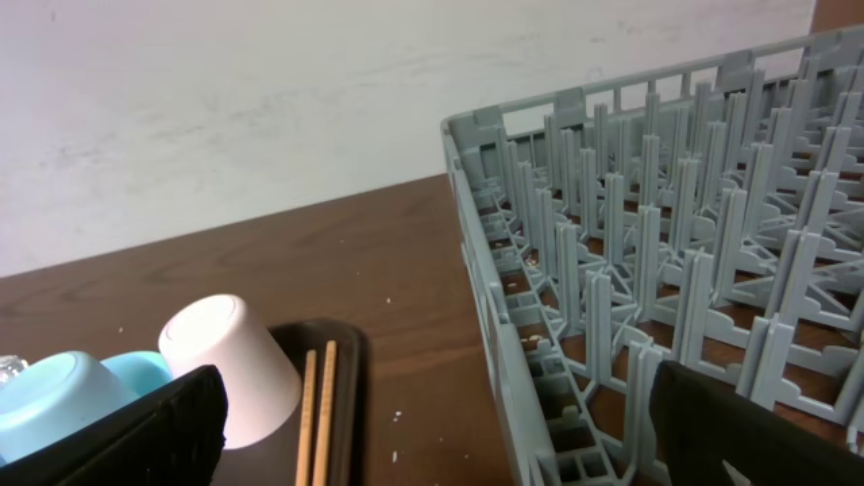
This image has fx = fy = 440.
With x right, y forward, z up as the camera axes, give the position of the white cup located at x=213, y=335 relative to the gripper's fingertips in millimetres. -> (-131, 172, -23)
